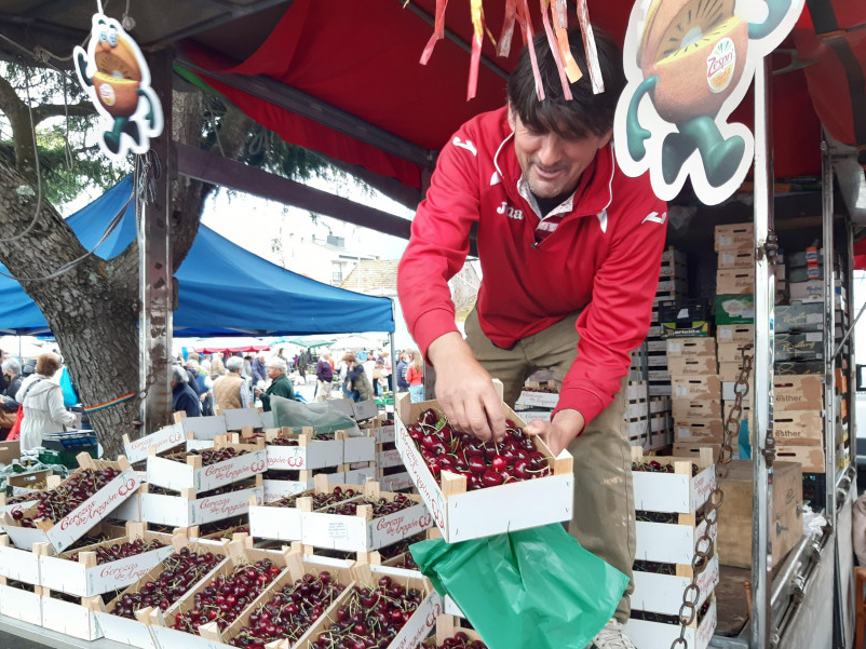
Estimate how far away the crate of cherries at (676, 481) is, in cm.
254.3
